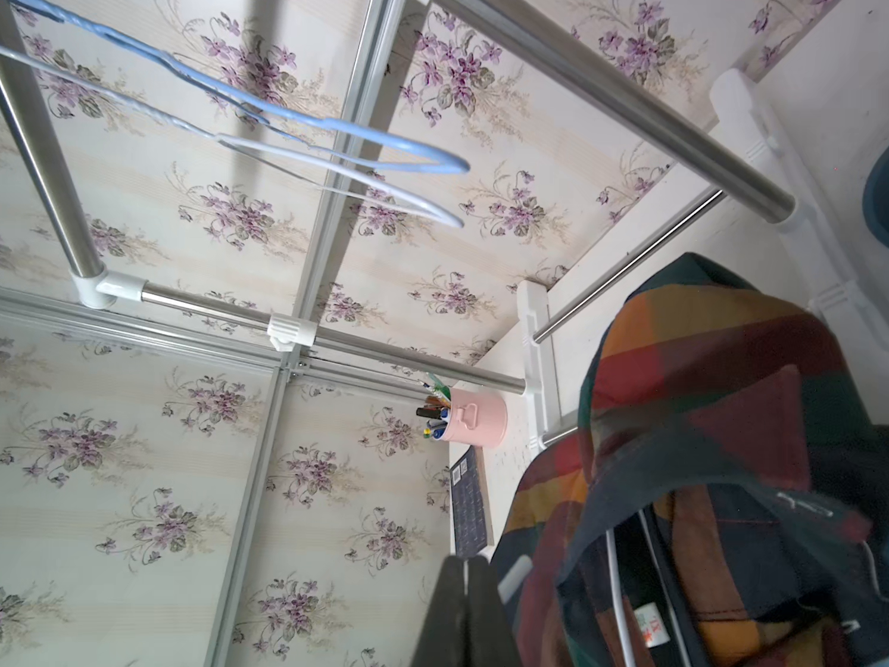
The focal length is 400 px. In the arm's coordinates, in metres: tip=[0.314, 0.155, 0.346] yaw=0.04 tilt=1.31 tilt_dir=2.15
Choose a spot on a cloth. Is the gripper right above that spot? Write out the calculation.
Cloth: pixel (735, 523)
Going straight down, the gripper lands at: (878, 587)
Error right in the picture ≈ -0.044 m
Error up in the picture ≈ 0.029 m
Picture right, in the arm's axes = (cos(yaw), sin(yaw)) = (cos(0.04), sin(0.04)) = (0.999, 0.040)
Picture up, in the arm's axes = (-sin(yaw), cos(yaw)) = (-0.040, 0.999)
Move = error right · picture right + error up · picture up = -0.044 · (0.999, 0.040) + 0.029 · (-0.040, 0.999) = (-0.045, 0.027) m
New position = tip + move = (0.314, 0.155) + (-0.045, 0.027) = (0.269, 0.182) m
Distance to move = √((-0.045)² + 0.027²) = 0.052 m
Lined up (within 0.02 m)? 0.052 ≥ 0.02, so no
